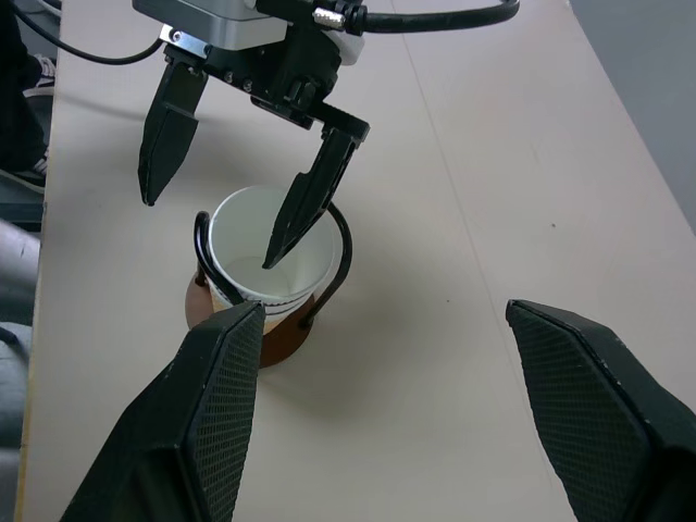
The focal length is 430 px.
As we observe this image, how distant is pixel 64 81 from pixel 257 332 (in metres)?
0.423

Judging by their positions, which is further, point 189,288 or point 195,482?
point 189,288

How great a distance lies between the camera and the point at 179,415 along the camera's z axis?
0.061 meters

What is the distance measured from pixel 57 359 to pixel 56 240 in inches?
3.74

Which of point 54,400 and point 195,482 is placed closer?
point 195,482

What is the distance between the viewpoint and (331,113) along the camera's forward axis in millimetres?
198

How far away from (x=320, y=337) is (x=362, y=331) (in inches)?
1.56

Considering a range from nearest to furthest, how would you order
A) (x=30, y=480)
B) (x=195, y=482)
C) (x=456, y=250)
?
(x=195, y=482) < (x=30, y=480) < (x=456, y=250)

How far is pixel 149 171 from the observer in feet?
0.723

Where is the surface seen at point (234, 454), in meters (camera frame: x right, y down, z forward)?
(-0.020, 0.035, 0.077)

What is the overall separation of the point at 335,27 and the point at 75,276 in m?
0.283

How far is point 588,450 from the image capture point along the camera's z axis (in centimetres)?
7.1

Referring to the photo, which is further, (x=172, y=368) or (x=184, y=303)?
(x=184, y=303)

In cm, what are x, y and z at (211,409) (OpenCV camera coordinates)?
(-2.1, 2.3, 6.7)

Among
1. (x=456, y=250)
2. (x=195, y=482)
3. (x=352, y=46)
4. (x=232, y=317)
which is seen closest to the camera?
(x=195, y=482)

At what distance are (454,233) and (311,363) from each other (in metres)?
0.220

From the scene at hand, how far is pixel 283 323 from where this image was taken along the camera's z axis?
353mm

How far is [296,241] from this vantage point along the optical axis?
0.211 meters

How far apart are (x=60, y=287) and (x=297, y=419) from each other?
0.207 metres

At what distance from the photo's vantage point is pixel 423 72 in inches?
22.29

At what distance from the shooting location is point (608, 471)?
2.61 inches

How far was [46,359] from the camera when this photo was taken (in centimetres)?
29.9

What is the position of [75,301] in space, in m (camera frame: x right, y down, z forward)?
(-0.202, 0.030, 0.320)
